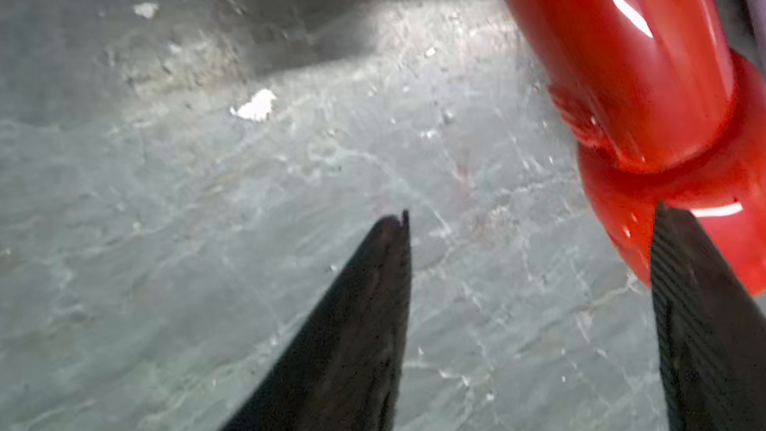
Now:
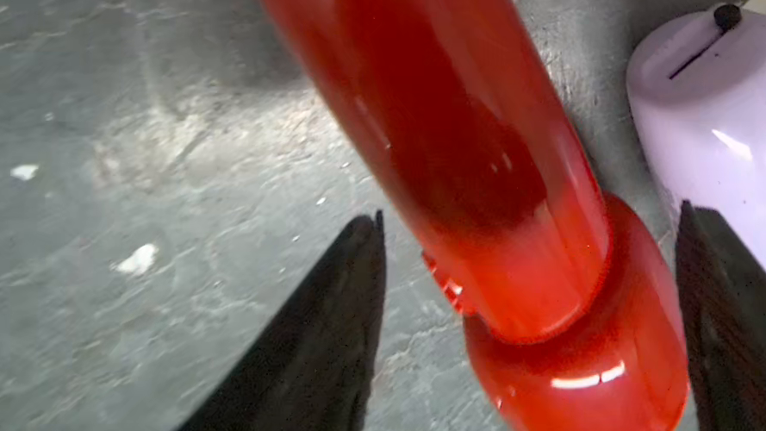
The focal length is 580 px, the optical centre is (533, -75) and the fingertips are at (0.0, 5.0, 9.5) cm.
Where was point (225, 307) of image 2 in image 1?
[339, 156]
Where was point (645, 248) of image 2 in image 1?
[765, 91]
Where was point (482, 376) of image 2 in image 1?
[602, 206]
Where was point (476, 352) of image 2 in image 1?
[599, 182]
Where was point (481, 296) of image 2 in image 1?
[608, 127]
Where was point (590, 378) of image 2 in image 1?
[708, 211]
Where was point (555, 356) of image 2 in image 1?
[676, 187]
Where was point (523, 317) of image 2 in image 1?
[649, 148]
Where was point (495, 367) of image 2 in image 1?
[616, 196]
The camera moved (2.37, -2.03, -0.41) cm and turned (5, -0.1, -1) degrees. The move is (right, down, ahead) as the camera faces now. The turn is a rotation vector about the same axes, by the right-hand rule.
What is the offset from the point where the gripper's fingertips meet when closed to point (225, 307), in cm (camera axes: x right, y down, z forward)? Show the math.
Same point in image 1: (339, 156)
Lens distortion: small
Without the rotation = (339, 156) rotated by (-5, 0.1, 1) degrees = (328, 213)
Shift in x = 328 − 225 = 103 px
Pixels from centre = 328 − 533 = -205 px
Depth = (focal length × move right − pixels from centre × move ahead) / shift = (580 × 2.37 − (-205) × (-0.41)) / 103 = (1374.6 − 84.05) / 103 = 1290.55 / 103 = 12.5 cm
Right of the camera ≈ -6.7 cm
Down from the camera ≈ 7.7 cm
Offset = (right, down, depth) − fingertips = (-6.7, 7.7, 12.5) − (0.0, 5.0, 9.5) = (-6.7, 2.7, 3.0) cm
Would closing now pinch that exact spot? no
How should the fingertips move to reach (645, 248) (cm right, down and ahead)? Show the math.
Same point in image 1: (765, 91)
Lens distortion: small
Without the rotation = (765, 91) rotated by (-5, 0.1, 1) degrees = (770, 152)
Shift in x = 770 − 645 = 125 px
Pixels from centre = 770 − 533 = 237 px
Depth = (focal length × move right − pixels from centre × move ahead) / shift = (580 × 2.37 − 237 × (-0.41)) / 125 = (1374.6 − (-97.17)) / 125 = 1471.77 / 125 = 11.8 cm
Right of the camera ≈ 2.3 cm
Down from the camera ≈ 6.2 cm
Offset = (right, down, depth) − fingertips = (2.3, 6.2, 11.8) − (0.0, 5.0, 9.5) = (2.3, 1.2, 2.3) cm
Would closing now pinch that exact spot? no
